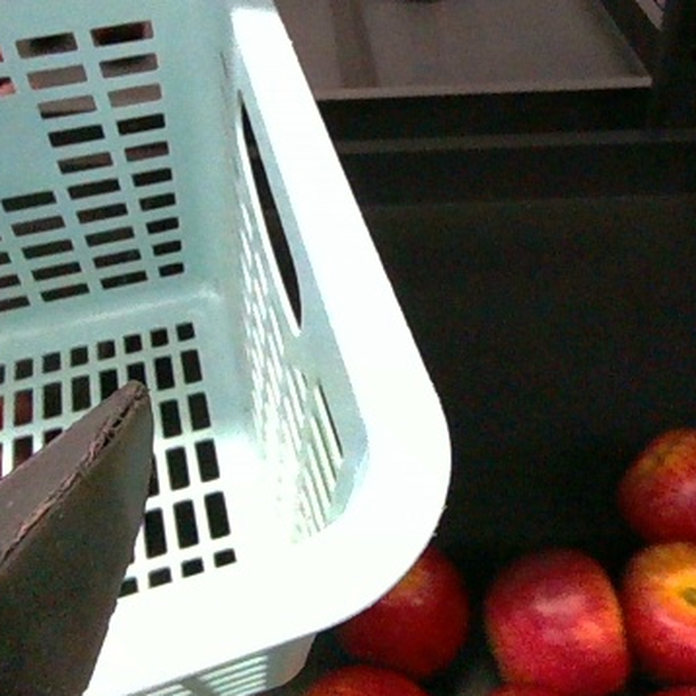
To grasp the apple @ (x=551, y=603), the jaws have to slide right.
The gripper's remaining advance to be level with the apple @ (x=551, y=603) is 17 centimeters.
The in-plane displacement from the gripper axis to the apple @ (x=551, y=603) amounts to 7 centimeters right and 29 centimeters down.
